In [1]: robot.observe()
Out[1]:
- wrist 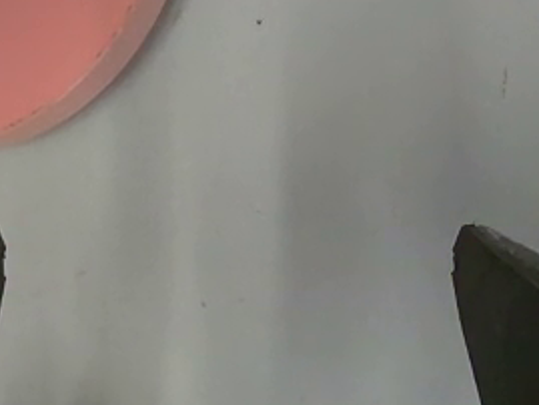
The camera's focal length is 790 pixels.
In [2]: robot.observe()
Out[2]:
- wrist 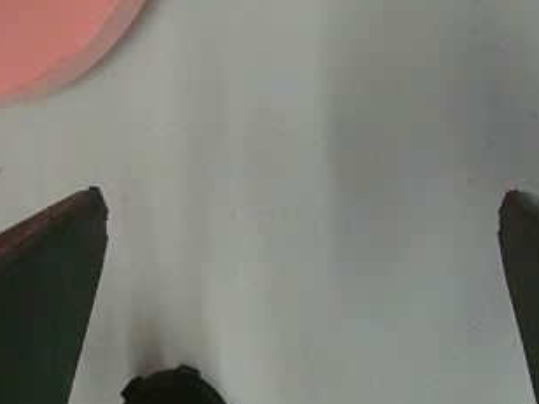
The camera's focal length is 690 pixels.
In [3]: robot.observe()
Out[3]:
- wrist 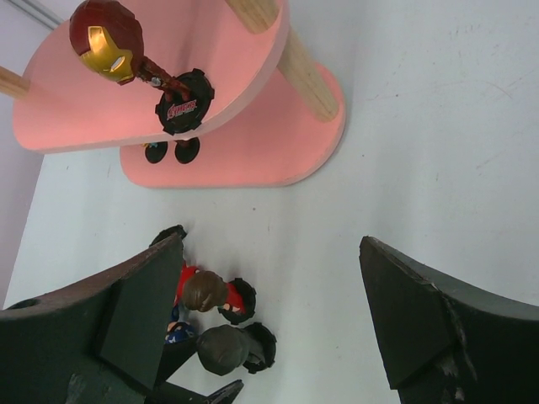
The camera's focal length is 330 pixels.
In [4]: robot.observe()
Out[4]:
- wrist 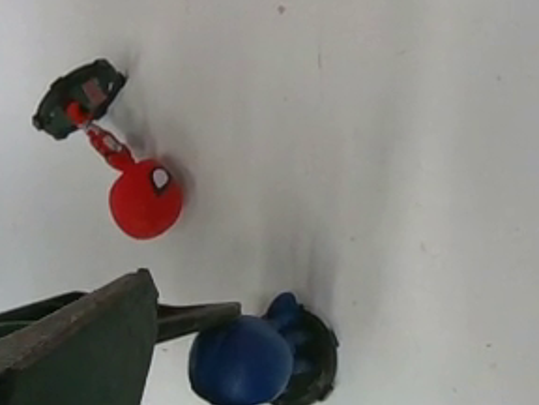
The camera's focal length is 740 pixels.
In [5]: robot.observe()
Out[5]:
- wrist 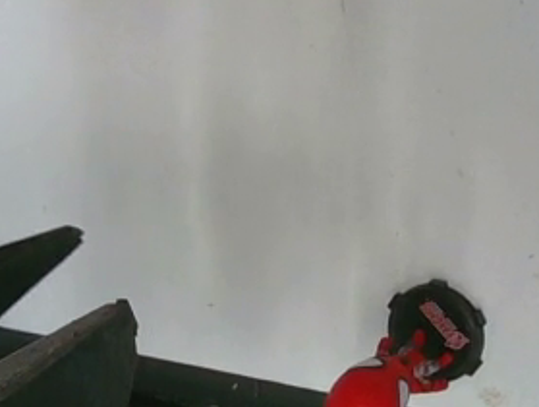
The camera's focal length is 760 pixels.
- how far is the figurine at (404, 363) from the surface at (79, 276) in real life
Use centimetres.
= 27.6
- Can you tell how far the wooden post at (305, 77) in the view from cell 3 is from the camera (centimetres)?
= 31.8
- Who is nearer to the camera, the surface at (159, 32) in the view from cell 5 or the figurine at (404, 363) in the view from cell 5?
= figurine at (404, 363) in the view from cell 5
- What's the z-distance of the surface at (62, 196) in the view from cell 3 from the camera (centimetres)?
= 66.9
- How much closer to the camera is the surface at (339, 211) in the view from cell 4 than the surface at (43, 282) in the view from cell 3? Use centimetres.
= 25.5
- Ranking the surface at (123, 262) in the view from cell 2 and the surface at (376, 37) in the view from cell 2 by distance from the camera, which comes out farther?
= surface at (123, 262) in the view from cell 2
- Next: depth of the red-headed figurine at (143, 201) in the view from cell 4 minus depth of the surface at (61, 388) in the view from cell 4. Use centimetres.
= 30.9
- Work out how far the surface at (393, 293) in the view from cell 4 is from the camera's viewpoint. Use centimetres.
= 36.2
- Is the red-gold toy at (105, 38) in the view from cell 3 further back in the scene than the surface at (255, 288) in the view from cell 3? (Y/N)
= N
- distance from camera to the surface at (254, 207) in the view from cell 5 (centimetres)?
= 45.9
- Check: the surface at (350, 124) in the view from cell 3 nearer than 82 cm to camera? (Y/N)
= Y
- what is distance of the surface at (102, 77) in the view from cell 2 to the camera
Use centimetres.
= 29.6
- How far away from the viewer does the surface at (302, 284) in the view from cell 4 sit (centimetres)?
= 39.6
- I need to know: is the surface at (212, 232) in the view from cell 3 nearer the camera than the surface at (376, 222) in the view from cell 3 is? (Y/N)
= N
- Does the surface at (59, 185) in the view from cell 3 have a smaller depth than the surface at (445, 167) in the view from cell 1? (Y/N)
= N
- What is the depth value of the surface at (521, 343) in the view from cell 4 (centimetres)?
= 32.4
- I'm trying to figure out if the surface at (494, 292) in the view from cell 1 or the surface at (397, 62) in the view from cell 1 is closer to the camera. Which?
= surface at (494, 292) in the view from cell 1
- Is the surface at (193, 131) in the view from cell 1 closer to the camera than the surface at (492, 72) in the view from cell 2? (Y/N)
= N
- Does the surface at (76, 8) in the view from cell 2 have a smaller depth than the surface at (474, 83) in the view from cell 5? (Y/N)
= Y
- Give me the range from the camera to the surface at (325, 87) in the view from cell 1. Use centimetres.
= 26.7
